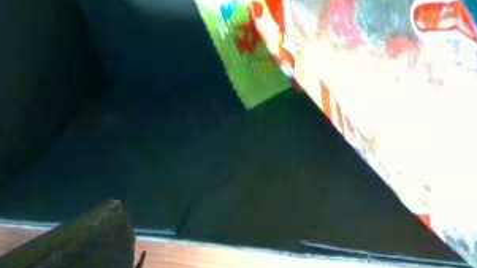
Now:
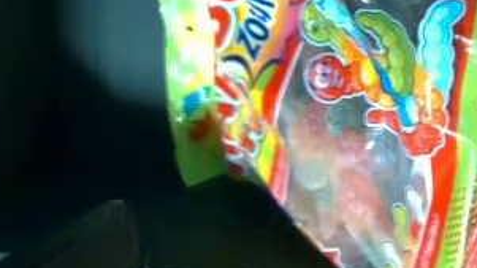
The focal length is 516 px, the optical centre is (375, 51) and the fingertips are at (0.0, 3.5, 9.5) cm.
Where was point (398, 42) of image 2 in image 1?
out of view
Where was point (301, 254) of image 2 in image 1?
[392, 207]
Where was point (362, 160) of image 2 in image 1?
[428, 96]
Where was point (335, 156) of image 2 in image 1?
[384, 86]
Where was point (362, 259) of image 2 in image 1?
[463, 240]
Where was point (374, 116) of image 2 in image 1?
[426, 17]
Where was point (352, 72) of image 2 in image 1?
out of view
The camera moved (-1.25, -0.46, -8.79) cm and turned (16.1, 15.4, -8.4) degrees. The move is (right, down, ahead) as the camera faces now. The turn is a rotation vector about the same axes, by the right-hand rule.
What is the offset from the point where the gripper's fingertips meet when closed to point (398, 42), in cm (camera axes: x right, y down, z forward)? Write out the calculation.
Same point in image 1: out of view, so can't triangulate
Depth ≈ 14.6 cm
Right of the camera = (x - centre x) × depth / focal length = (398 - 375) × 14.6 / 516 = 0.7 cm
Down from the camera = (y - centre y) × depth / focal length = (42 - 51) × 14.6 / 516 = -0.3 cm
Offset = (right, down, depth) - fingertips = (0.7, -0.3, 14.6) - (0.0, 3.5, 9.5) = (0.7, -3.8, 5.1) cm
Would the fingertips close on that exact spot? no
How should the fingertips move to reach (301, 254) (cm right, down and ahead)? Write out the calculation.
Same point in image 1: (392, 207)
Lens distortion: small
Without the rotation = (392, 207) rotated by (-16.1, -15.4, 8.4) degrees = (203, 385)
Disparity in y = 385 - 254 = 131 px
Pixels from centre = 385 - 51 = 334 px
Depth = (focal length × move down - pixels from centre × move ahead) / disparity = (516 × (-0.46) - 334 × (-8.79)) / 131 = (-237.36 - (-2935.86)) / 131 = 2698.5 / 131 = 20.6 cm
Right of the camera = (x - centre x) × depth / focal length = (301 - 375) × 20.6 / 516 = -3.0 cm
Down from the camera = (y - centre y) × depth / focal length = (254 - 51) × 20.6 / 516 = 8.1 cm
Offset = (right, down, depth) - fingertips = (-3.0, 8.1, 20.6) - (0.0, 3.5, 9.5) = (-3.0, 4.6, 11.1) cm
Would the fingertips close on that exact spot? no
